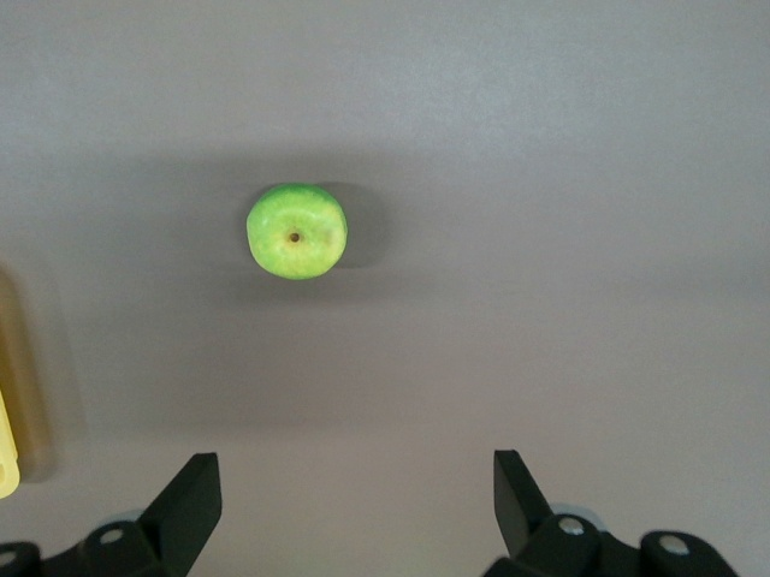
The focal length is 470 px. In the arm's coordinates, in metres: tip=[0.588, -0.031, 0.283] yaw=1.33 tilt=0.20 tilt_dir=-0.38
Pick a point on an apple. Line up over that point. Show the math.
Apple: pixel (297, 230)
Spot straight below the gripper: (381, 259)
Offset right in the picture ≈ -0.062 m
Offset up in the picture ≈ 0.040 m
Picture right, in the arm's axes = (cos(yaw), sin(yaw)) = (cos(1.33), sin(1.33)) = (0.238, 0.971)
Picture up, in the arm's axes = (-sin(yaw), cos(yaw)) = (-0.971, 0.238)
Move = offset right * picture right + offset up * picture up = -0.062 * (0.238, 0.971) + 0.040 * (-0.971, 0.238) = (-0.054, -0.051) m
Goal = tip + move = (0.588, -0.031) + (-0.054, -0.051) = (0.534, -0.082) m
Length of the move = sqrt((-0.054)^2 + (-0.051)^2) = 0.074 m
Lined up to begin with (within 0.02 m)? 0.074 >= 0.02, so no
